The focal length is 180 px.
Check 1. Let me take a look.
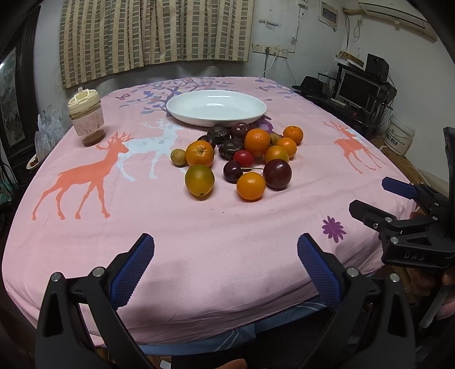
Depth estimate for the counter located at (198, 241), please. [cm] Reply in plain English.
In camera coordinates, the counter located at (198, 241) has a depth of 17.1 centimeters.
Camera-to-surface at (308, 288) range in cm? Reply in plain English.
From where the picture was taken, the surface at (308, 288) is about 15.3 centimeters away.
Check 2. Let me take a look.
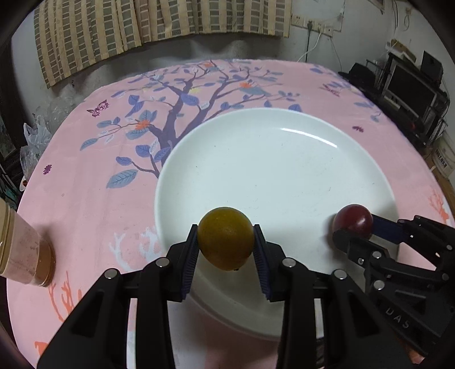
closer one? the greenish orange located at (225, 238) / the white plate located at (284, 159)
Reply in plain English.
Between the white plate located at (284, 159) and the greenish orange located at (225, 238), the nearer to the camera turns out to be the greenish orange.
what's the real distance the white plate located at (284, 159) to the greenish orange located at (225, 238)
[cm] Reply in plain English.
The greenish orange located at (225, 238) lies at a distance from the white plate located at (284, 159) of about 14.2 centimeters.
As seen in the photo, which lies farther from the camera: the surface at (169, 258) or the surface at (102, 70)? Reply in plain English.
Between the surface at (169, 258) and the surface at (102, 70), the more distant from the lens is the surface at (102, 70).
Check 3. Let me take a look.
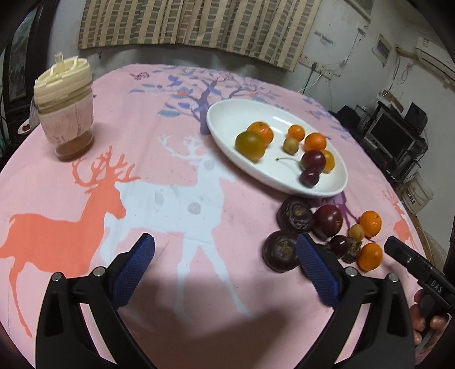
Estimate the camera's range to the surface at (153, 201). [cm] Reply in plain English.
The estimated depth of the surface at (153, 201) from the camera is 16.0 centimeters.
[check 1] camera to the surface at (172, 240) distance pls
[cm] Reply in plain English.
The z-distance from the camera to the surface at (172, 240) is 17.2 centimeters.
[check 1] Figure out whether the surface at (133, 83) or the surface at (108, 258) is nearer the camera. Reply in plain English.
In the depth comparison of the surface at (108, 258) and the surface at (133, 83), the closer one is the surface at (108, 258).
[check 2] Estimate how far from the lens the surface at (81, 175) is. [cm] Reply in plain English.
The z-distance from the camera to the surface at (81, 175) is 19.4 centimeters.
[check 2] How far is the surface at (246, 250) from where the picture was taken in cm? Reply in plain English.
The distance between the camera and the surface at (246, 250) comes out to 10.0 centimeters.
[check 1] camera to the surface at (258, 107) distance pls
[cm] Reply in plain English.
In camera coordinates, the surface at (258, 107) has a depth of 44.0 centimeters.
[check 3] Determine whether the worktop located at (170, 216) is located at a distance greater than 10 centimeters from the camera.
yes
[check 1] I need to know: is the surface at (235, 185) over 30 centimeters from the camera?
no
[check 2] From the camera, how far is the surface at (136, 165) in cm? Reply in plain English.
The distance between the lens and the surface at (136, 165) is 20.3 centimeters.
